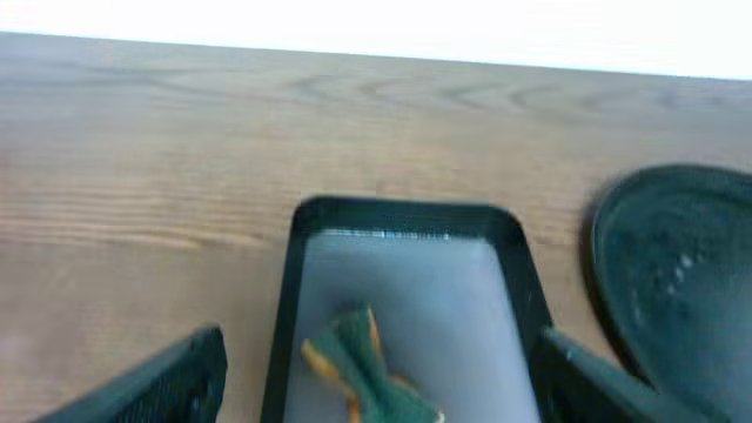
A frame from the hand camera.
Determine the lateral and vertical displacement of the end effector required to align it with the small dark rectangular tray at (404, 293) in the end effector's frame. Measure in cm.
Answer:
You'd move 2.1 cm to the right and 12.1 cm down.
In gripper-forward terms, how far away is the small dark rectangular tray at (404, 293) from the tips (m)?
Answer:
0.176 m.
